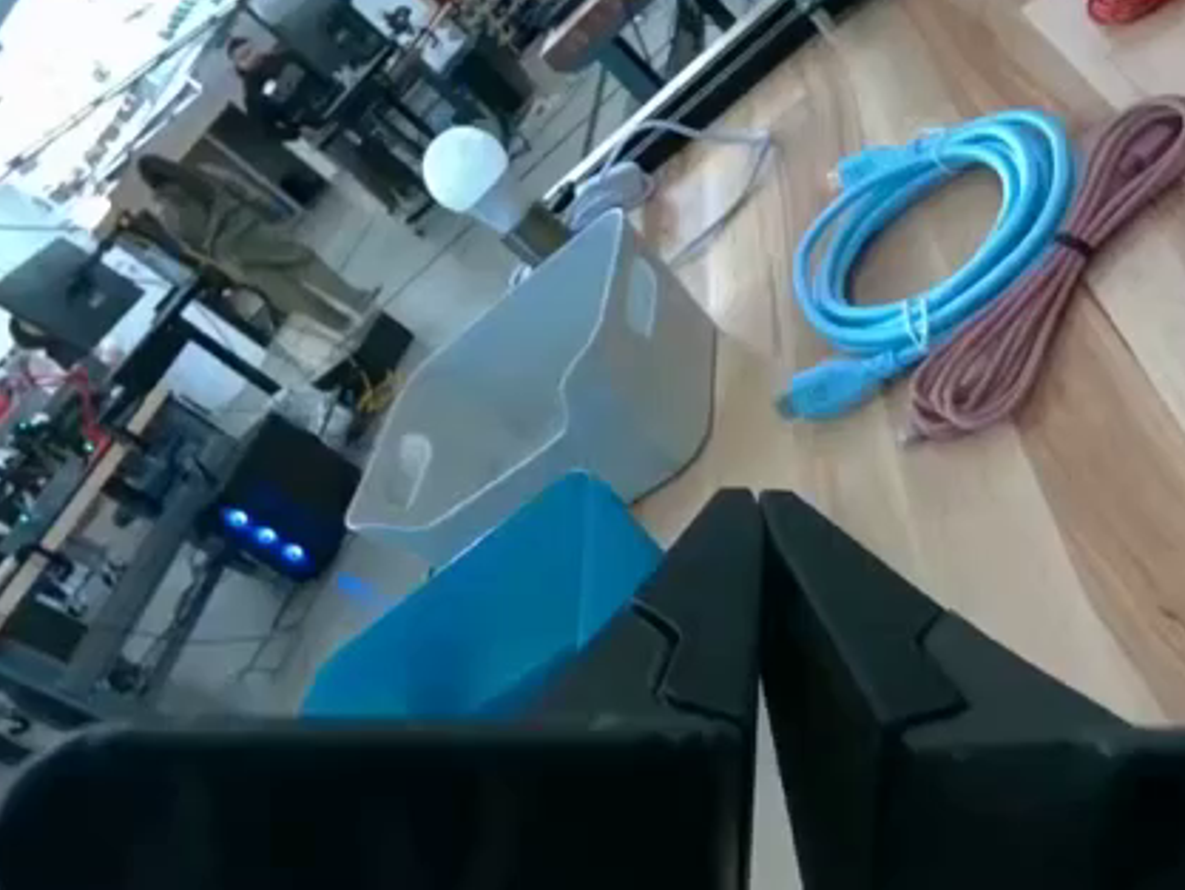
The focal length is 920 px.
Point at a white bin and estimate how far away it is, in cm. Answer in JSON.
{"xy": [487, 405], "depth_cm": 58.8}
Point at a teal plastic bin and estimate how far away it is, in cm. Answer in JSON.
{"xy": [456, 658], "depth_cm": 42.3}
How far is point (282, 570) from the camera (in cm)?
346.5
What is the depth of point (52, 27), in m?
4.363
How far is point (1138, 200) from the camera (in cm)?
32.9
